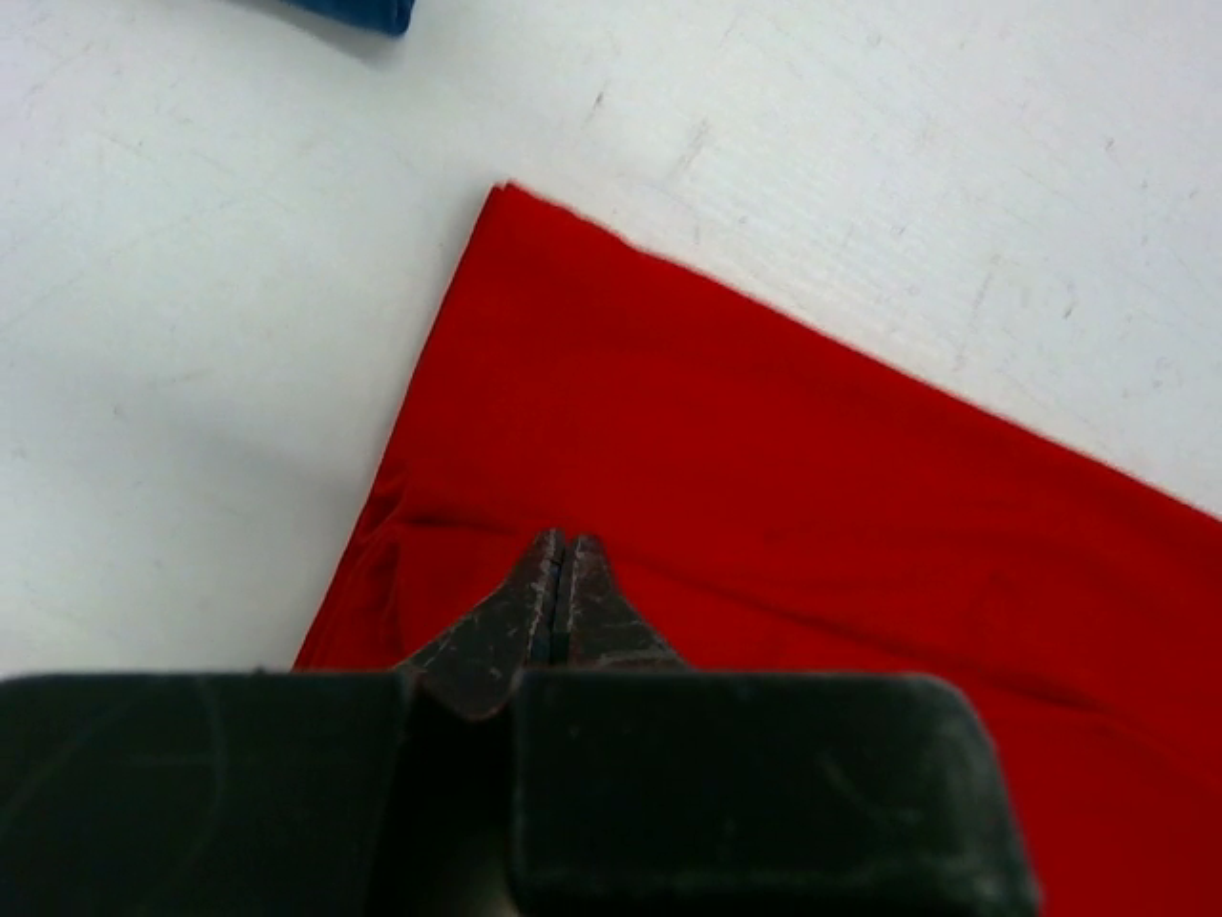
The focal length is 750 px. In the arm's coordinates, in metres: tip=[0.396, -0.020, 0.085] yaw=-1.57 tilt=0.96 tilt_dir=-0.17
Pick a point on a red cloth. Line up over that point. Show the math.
Red cloth: at (799, 507)
Going straight down, the gripper lands at: (525, 536)
Gap right in the picture ≈ 0.083 m
Gap up in the picture ≈ 0.009 m
Picture right, in the arm's axes = (cos(yaw), sin(yaw)) = (cos(-1.57), sin(-1.57)) = (0.001, -1.000)
Picture up, in the arm's axes = (-sin(yaw), cos(yaw)) = (1.000, 0.001)
Move = gap right · picture right + gap up · picture up = 0.083 · (0.001, -1.000) + 0.009 · (1.000, 0.001) = (0.009, -0.083) m
Goal = tip + move = (0.396, -0.020) + (0.009, -0.083) = (0.405, -0.103) m
Length of the move = √(0.009² + (-0.083)²) = 0.083 m
Lined up to begin with (within 0.02 m)? 0.083 ≥ 0.02, so no
